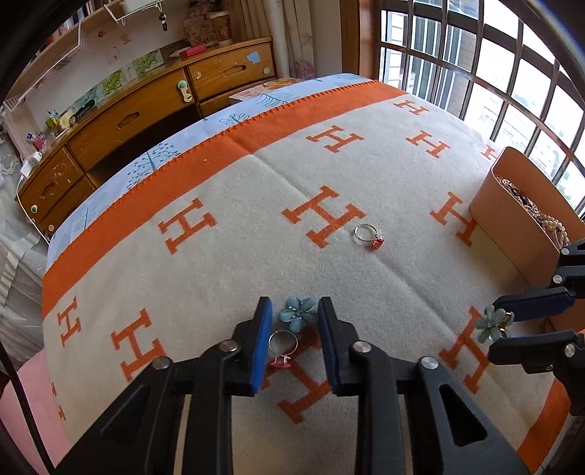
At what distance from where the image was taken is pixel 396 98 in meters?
0.278

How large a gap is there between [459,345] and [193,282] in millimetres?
185

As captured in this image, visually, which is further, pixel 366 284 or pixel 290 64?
pixel 290 64

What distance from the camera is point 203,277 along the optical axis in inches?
5.83

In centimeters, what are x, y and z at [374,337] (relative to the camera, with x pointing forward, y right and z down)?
(11.7, 4.8, 5.2)

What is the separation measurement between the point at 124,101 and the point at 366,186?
0.804 meters

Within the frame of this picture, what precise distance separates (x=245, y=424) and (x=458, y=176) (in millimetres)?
276

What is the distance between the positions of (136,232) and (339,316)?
0.193 meters

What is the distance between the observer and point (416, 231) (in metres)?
0.149

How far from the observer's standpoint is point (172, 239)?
0.555 ft

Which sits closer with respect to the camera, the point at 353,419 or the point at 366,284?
the point at 353,419

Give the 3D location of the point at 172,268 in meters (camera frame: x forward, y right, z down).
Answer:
(0.154, -0.091, 0.015)

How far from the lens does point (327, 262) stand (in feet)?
0.475

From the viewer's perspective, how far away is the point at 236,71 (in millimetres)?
619

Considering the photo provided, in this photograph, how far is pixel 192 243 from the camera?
0.538ft

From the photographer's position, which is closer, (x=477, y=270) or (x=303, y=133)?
(x=477, y=270)

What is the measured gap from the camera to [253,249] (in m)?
0.155
